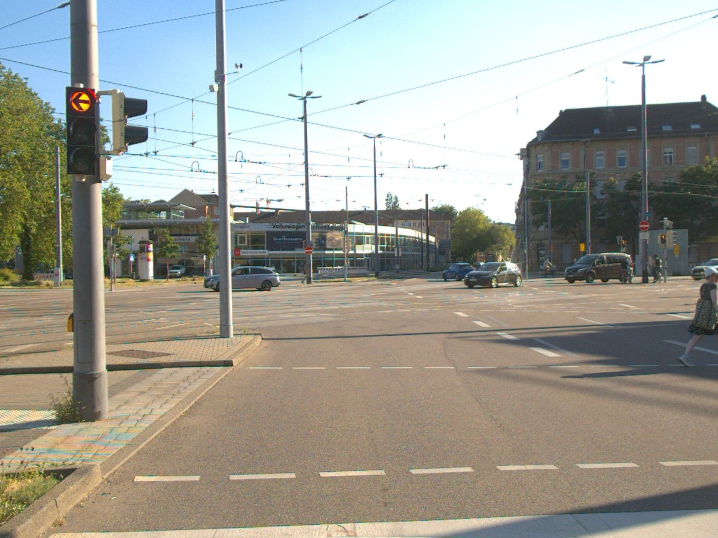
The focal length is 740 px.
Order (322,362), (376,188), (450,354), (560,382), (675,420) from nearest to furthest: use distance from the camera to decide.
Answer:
(675,420) → (560,382) → (322,362) → (450,354) → (376,188)

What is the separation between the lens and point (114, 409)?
7.91m

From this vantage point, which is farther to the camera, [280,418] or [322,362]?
[322,362]

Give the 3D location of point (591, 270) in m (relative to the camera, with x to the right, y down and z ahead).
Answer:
(15.72, 0.07, 50.43)

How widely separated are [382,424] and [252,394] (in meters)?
2.19

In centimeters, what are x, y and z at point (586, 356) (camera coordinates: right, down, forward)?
(405, 150, 1327)

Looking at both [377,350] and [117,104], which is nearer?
[117,104]

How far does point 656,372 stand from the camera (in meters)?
11.3

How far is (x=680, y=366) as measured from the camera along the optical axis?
39.5ft

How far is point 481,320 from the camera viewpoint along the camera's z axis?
20.8m

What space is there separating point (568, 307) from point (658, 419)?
18.4m

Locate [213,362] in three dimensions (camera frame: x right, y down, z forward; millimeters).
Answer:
(-2227, 1366, 11263)

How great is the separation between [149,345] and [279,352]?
2.36m

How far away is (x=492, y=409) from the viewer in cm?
817

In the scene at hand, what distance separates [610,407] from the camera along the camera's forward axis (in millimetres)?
8572

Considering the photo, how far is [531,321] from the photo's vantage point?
20573mm

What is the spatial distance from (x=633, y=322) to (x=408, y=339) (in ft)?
25.4

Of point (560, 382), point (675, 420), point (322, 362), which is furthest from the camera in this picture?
point (322, 362)

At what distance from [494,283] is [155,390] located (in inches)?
1393

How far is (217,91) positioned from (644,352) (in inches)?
375

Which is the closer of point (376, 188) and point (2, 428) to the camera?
point (2, 428)

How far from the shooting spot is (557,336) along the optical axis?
1694 cm

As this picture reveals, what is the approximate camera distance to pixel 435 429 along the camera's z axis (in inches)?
284
